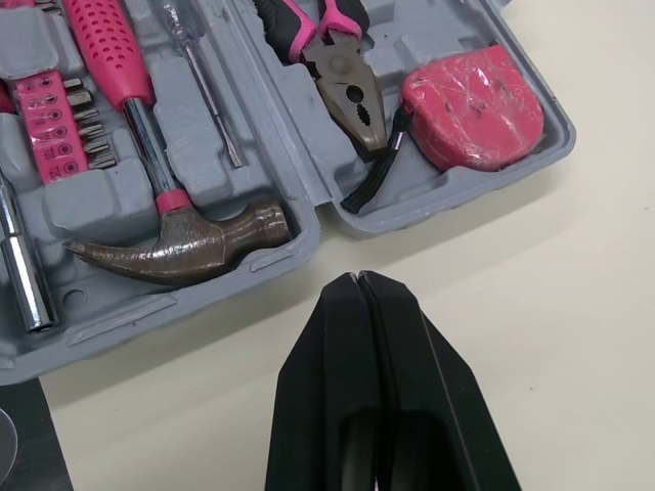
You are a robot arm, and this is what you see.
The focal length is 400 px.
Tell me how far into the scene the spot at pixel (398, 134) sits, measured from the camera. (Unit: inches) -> Around 6.9in.
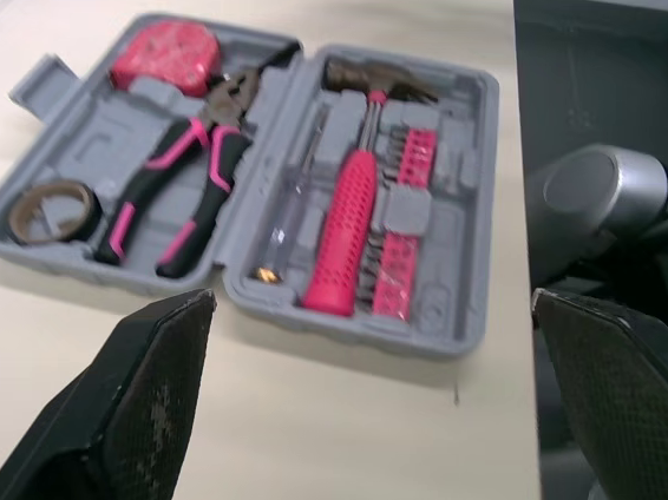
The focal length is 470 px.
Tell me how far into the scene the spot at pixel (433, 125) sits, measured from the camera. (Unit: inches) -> Around 10.7in.
